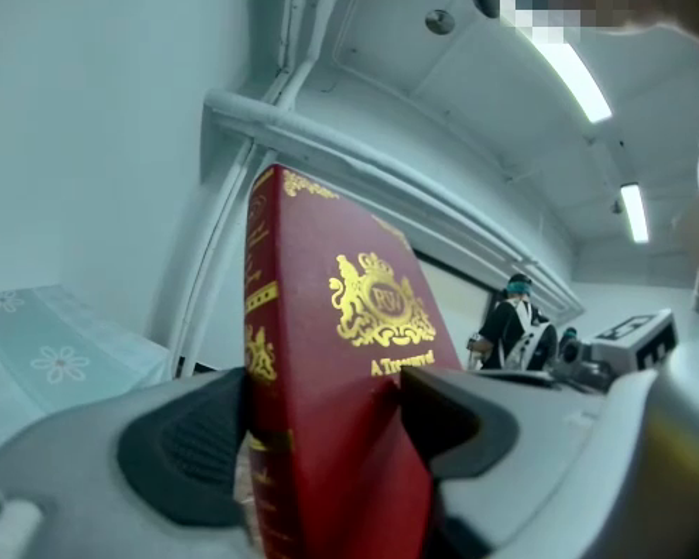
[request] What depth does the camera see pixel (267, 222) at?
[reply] 0.10 m
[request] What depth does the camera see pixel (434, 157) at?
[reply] 1.91 m
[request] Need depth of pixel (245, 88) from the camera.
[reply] 1.30 m
